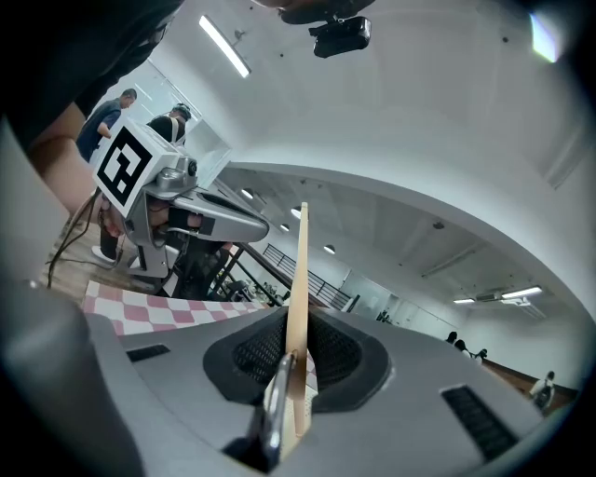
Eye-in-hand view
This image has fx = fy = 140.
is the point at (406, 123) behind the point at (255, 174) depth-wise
Nope.
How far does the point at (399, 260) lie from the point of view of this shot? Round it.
Roughly 5.0 m.
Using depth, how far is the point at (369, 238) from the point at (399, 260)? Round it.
1.6 m
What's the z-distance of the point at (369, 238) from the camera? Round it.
It's 5.3 m away.
